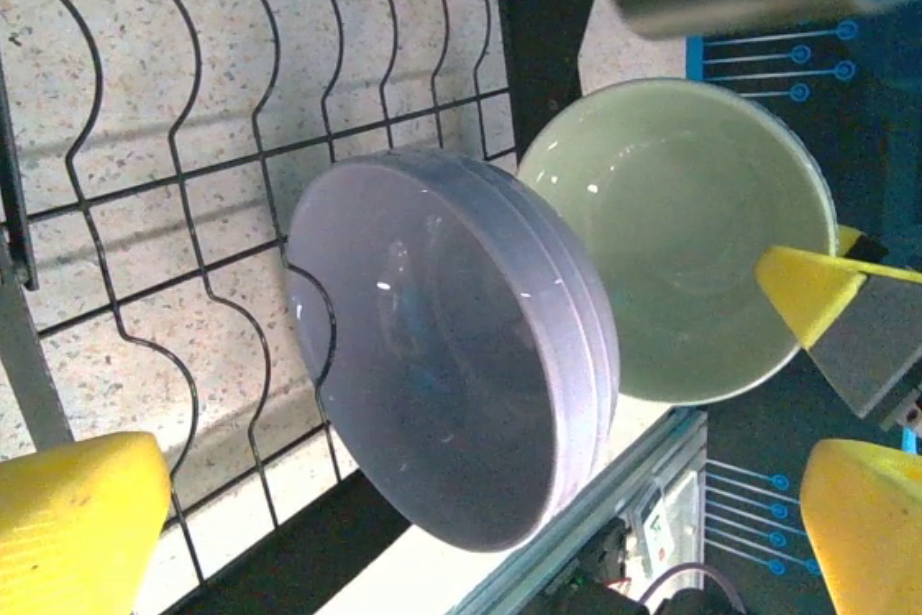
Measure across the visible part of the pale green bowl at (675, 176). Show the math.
Actual size ≈ 14.6 cm
Edge pixels: (625, 83), (767, 377)
Apparent size = √((767 − 625)² + (377 − 83)²) = 326 px
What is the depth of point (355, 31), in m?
0.319
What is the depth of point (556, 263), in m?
0.195
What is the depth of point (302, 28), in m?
0.296
